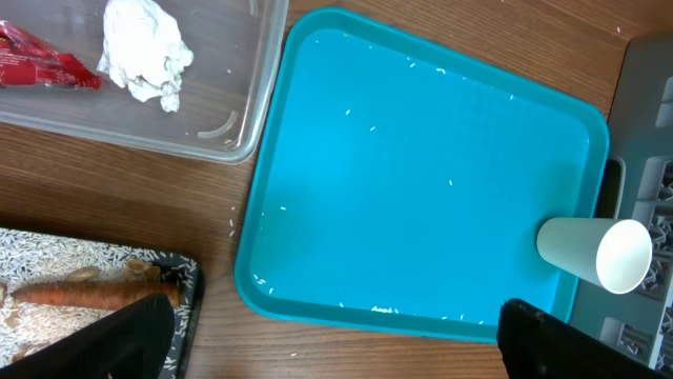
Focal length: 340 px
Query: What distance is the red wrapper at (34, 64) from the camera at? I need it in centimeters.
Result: Roughly 24.8 cm.
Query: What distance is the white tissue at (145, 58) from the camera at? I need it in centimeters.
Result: Roughly 25.7 cm.
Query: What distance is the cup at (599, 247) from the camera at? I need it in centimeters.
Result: Roughly 33.5 cm.
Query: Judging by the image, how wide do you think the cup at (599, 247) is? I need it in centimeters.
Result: Probably around 6.6 cm.
